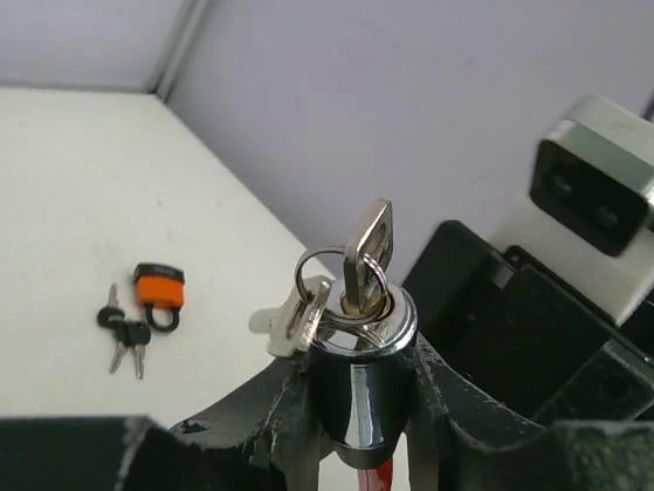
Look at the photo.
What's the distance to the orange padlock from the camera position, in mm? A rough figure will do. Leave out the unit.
447
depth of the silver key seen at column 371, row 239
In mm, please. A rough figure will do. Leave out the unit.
99
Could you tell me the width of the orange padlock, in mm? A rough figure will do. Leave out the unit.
41
